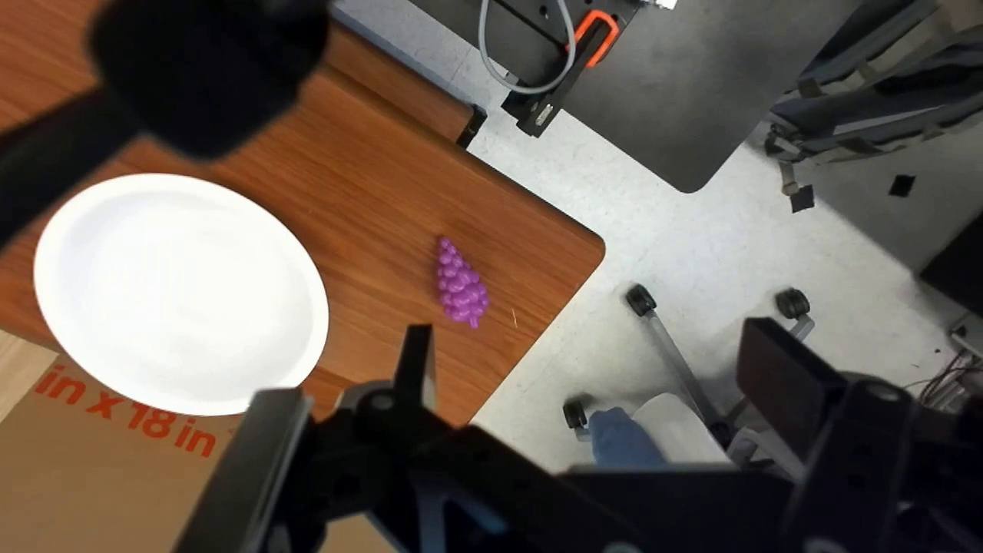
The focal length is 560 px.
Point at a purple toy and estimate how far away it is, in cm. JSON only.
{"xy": [461, 286], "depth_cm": 47.5}
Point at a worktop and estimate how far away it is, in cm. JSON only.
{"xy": [369, 176], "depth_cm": 45.9}
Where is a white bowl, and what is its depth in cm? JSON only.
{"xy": [180, 295], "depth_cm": 48.6}
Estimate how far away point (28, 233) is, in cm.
45.9
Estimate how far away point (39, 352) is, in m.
0.506
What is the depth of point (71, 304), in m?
0.429
